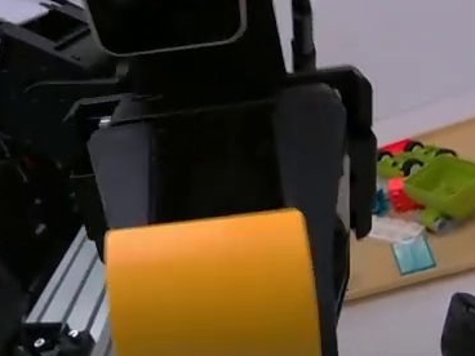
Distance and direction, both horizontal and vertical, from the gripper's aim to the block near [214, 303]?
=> Left 0.1 cm; up 1.8 cm
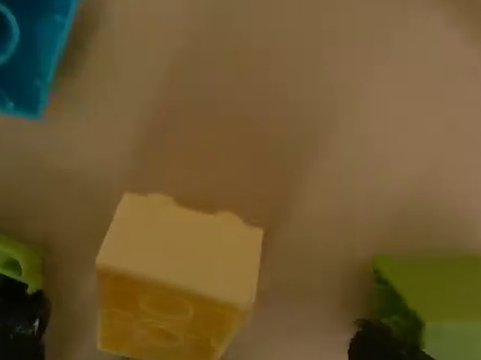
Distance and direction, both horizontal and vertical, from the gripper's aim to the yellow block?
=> Left 0.3 cm; up 1.8 cm
